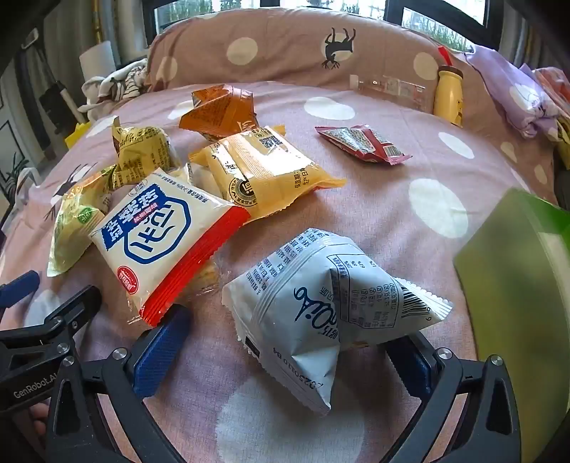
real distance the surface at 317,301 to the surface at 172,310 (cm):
7.2
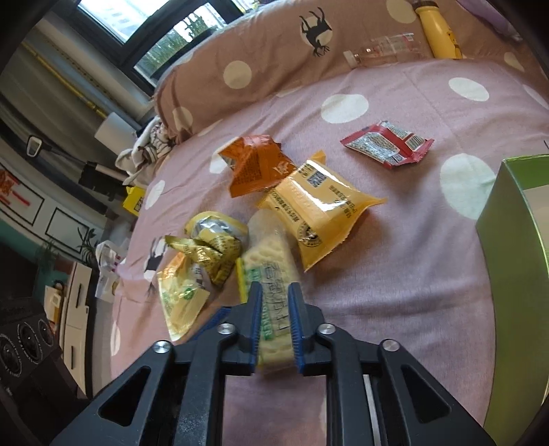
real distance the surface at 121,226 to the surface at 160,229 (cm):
182.4
